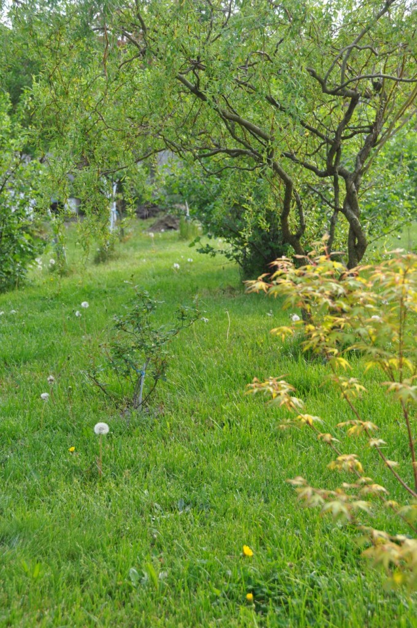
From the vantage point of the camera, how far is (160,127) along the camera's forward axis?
415 cm

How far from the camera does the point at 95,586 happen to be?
2.44 meters

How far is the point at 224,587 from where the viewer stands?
94.2 inches

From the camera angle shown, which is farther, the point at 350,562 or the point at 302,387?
the point at 302,387

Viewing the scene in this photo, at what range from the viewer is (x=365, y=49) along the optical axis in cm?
470

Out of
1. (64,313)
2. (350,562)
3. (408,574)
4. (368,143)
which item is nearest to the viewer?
(408,574)

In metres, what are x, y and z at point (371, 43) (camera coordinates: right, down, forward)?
(1.41, -2.33, 4.71)

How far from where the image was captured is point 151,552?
104 inches

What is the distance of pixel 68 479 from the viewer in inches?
130

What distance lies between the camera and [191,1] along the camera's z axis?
3592 mm

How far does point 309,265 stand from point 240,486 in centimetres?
153

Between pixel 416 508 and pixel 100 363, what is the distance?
3.54m

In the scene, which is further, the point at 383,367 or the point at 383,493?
the point at 383,493

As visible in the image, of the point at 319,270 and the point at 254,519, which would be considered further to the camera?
the point at 254,519

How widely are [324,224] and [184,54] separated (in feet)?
12.2

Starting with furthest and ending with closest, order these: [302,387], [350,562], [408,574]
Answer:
[302,387], [350,562], [408,574]

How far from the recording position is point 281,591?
93.7 inches

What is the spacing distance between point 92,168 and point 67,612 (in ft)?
9.84

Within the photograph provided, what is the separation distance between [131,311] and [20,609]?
7.44 feet

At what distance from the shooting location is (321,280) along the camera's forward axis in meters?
2.01

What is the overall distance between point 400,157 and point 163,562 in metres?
6.83

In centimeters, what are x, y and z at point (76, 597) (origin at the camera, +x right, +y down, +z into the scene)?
(-57, 123, 237)

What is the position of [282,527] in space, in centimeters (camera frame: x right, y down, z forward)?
(37, 107, 275)
